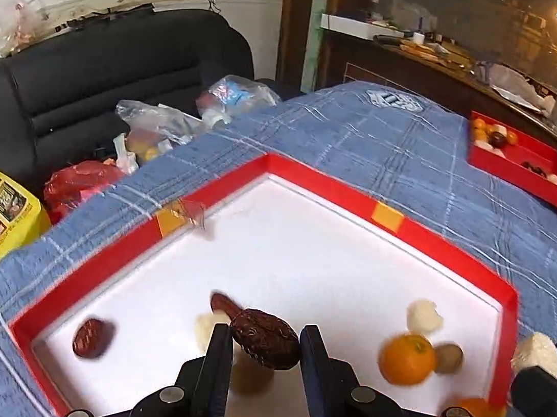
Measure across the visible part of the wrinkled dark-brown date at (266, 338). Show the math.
Real size ≈ 1.8 cm
Edge pixels: (253, 357), (281, 319)
Size in pixels = √((281 - 253)² + (357 - 319)²) = 47 px
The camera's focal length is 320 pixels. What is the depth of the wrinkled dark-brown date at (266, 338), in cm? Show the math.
Depth = focal length × real size / size in pixels = 320 × 1.8 / 47 = 12.3 cm
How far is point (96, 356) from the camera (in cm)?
15.9
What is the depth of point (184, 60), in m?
0.95
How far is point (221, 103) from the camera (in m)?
0.86
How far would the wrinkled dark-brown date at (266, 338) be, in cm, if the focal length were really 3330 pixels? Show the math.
Depth = focal length × real size / size in pixels = 3330 × 1.8 / 47 = 127.5 cm
